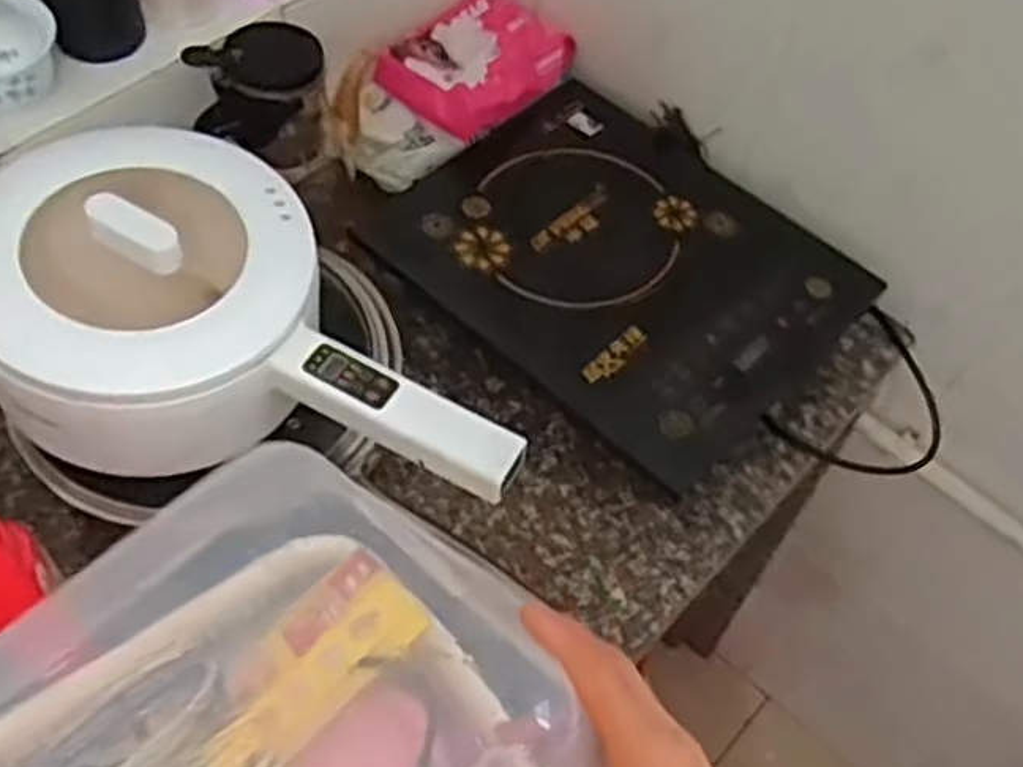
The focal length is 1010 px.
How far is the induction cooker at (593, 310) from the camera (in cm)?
86.6
